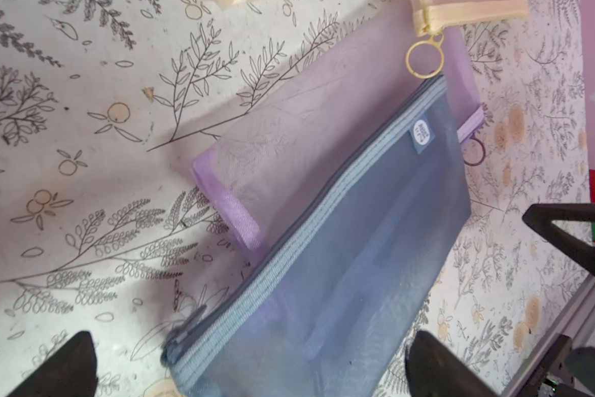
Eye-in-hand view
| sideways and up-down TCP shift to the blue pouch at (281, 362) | Right 11 mm, down 66 mm. |
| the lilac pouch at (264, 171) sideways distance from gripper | Right 3 mm. |
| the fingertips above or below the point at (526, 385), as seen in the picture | Above. |
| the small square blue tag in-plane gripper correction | Right 103 mm, up 1 mm. |
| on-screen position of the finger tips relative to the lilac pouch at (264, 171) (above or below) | Below. |
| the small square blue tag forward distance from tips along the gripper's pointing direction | 132 mm. |
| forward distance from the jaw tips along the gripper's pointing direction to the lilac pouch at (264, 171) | 91 mm. |
